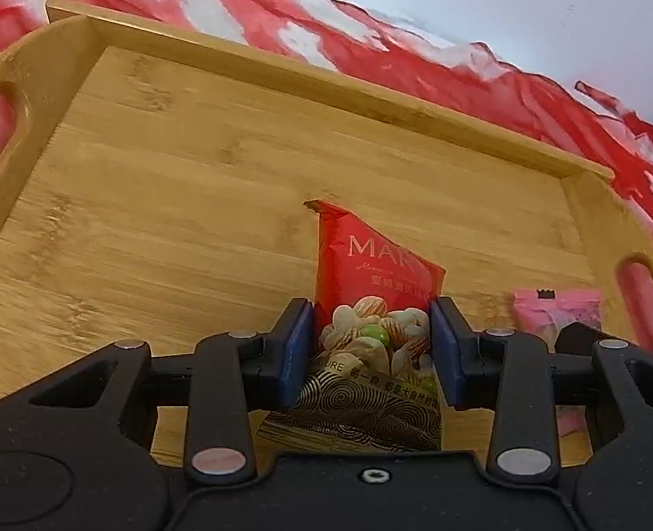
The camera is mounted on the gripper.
Q1. Need to know if pixel 518,100 is further from the camera than pixel 63,357.
A1. yes

Q2. quick q: pixel 427,353 under 25 cm from the cam?
A2. yes

Q3. what's the real distance pixel 63,357 to pixel 554,286
A3. approximately 23.5 cm

